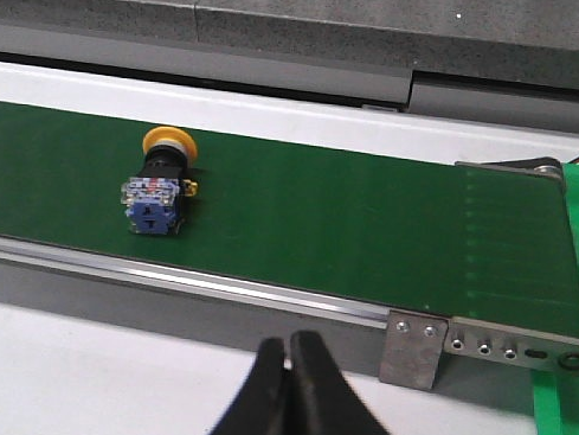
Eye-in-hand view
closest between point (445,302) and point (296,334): point (296,334)
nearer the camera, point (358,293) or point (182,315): point (358,293)
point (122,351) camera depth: 38.8 cm
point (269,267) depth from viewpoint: 35.3 cm
